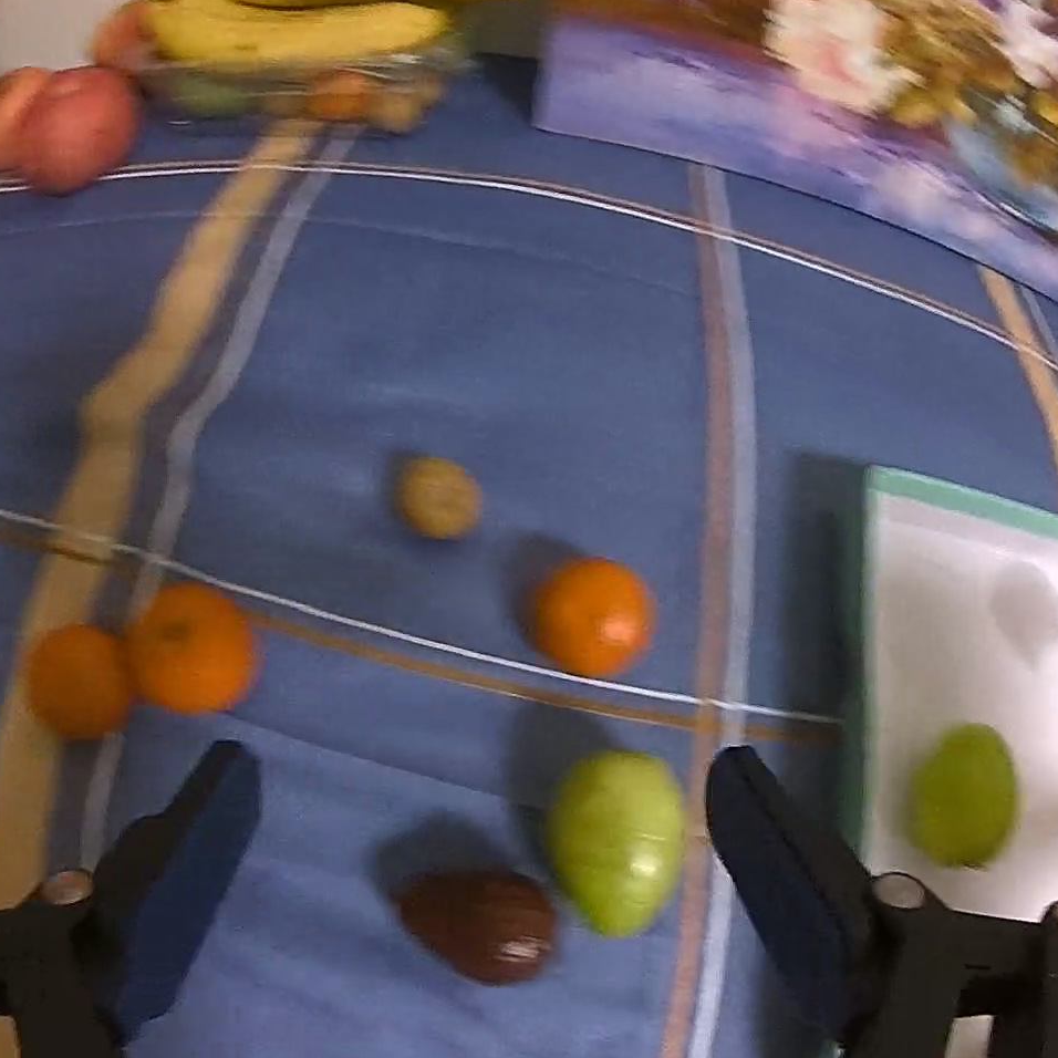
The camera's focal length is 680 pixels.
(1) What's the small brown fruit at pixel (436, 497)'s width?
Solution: Approx. 2.7 cm.
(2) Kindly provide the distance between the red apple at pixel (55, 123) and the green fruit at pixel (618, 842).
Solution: Approx. 41.3 cm.
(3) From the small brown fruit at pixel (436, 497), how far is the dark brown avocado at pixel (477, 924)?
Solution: Approx. 12.7 cm.
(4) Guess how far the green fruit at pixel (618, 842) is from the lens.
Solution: Approx. 16.3 cm.
